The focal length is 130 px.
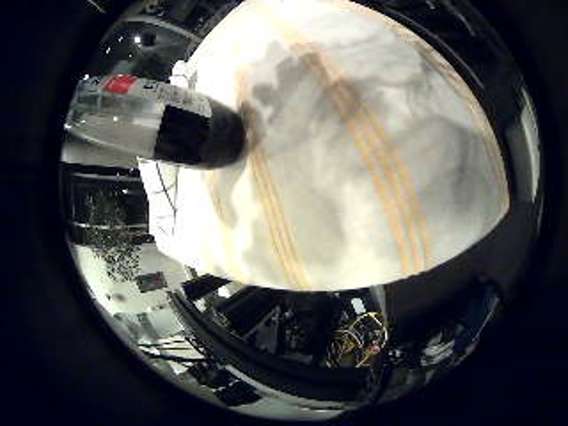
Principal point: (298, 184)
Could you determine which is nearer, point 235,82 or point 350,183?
point 350,183

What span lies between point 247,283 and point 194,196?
120mm

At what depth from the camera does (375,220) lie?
5.5 centimetres

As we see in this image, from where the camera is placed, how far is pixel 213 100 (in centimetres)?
7.8

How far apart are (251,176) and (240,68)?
5.11 inches

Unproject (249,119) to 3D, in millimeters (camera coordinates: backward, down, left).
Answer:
(-97, -44, 41)

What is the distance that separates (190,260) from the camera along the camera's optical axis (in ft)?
0.53

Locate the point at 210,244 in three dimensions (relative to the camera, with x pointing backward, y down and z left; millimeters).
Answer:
(-117, 75, 100)

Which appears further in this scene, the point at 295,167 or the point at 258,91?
the point at 258,91

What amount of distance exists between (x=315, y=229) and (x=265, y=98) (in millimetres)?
97

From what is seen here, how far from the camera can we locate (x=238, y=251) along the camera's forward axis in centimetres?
9.4

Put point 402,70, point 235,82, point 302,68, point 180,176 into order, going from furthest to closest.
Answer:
point 180,176
point 235,82
point 302,68
point 402,70

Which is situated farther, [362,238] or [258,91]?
[258,91]

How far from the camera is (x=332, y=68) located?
0.227 feet

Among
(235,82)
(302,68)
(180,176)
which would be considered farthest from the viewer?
(180,176)

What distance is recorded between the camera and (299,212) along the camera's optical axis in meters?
0.07

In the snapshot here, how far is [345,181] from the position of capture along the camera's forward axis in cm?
6.3

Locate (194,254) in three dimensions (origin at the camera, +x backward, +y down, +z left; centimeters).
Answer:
(-14.7, 12.0, 16.3)

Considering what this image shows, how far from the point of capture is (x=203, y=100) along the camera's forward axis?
6.6 centimetres

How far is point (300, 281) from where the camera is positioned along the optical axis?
70 mm

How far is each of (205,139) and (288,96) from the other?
6.0 centimetres

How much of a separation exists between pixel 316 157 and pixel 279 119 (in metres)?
0.04

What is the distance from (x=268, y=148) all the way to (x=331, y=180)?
4.6cm
